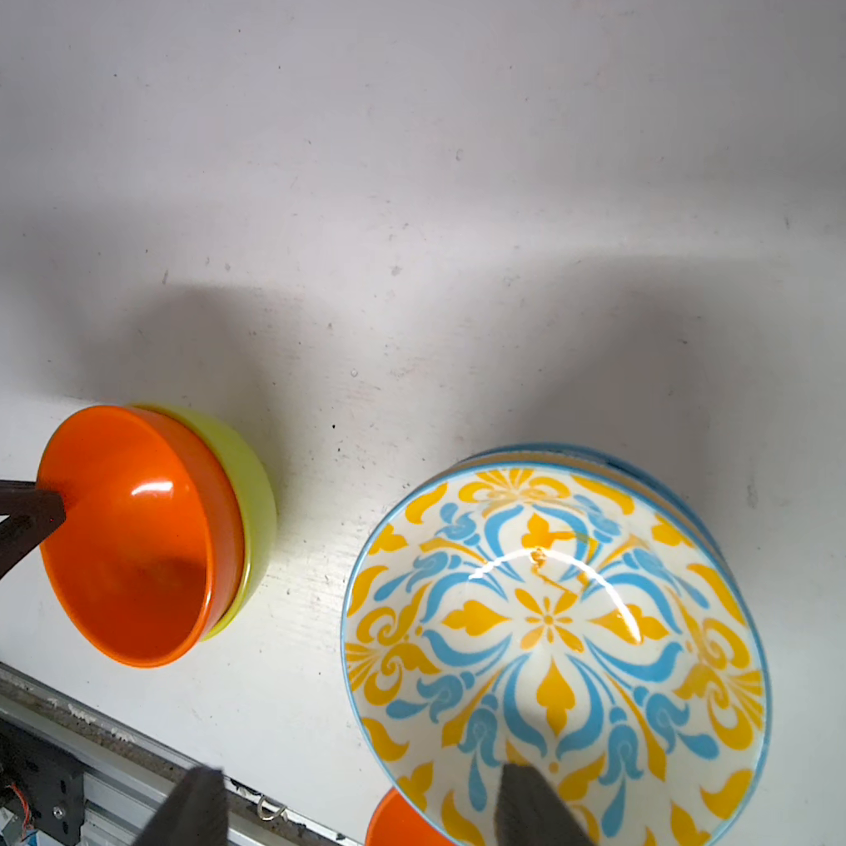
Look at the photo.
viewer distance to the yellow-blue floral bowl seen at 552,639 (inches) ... 8.0
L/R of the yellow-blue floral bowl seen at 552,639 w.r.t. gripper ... right
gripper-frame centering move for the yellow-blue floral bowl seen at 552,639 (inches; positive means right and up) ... (2.7, -2.0)
